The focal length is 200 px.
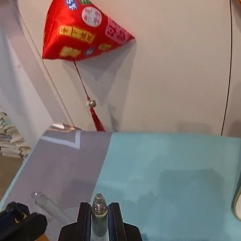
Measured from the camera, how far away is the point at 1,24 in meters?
0.427

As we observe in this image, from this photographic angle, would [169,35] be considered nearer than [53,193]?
No

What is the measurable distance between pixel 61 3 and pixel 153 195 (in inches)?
15.60

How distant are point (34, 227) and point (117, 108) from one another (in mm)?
525

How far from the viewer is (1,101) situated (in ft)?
2.147

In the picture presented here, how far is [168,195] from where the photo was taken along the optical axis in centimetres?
26.1

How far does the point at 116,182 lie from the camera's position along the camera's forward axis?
0.972 feet

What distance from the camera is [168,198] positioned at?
0.258 meters

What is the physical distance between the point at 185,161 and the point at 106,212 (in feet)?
0.729

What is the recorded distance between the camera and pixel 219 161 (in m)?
0.285

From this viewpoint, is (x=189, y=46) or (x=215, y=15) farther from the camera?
(x=189, y=46)

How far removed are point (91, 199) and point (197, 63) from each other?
38.3cm

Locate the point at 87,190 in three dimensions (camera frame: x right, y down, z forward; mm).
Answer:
(-52, 109, 294)

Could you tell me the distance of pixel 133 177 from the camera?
11.66 inches

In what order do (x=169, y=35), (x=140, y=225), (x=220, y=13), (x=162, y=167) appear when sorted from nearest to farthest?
1. (x=140, y=225)
2. (x=162, y=167)
3. (x=220, y=13)
4. (x=169, y=35)

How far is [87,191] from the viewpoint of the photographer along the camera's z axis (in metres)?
0.293

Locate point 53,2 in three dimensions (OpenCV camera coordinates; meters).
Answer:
(-0.134, -0.267, 0.367)

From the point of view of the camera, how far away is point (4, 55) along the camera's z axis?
0.500 m

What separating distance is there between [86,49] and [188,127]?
14.78 inches

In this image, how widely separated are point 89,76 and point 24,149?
0.724 m

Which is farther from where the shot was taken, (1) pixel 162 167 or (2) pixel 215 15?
(2) pixel 215 15

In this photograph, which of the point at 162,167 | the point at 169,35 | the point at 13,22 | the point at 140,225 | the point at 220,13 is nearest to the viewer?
the point at 140,225

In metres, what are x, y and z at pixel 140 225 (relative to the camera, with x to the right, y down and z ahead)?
(0.030, 0.136, 0.236)
